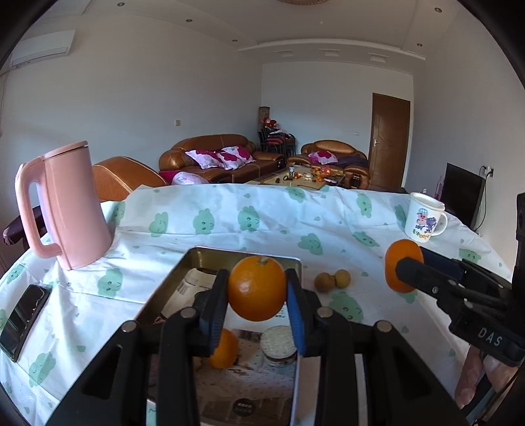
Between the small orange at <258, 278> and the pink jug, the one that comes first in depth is the small orange.
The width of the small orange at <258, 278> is three centimetres.
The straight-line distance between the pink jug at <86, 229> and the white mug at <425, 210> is sixty-eight centimetres.
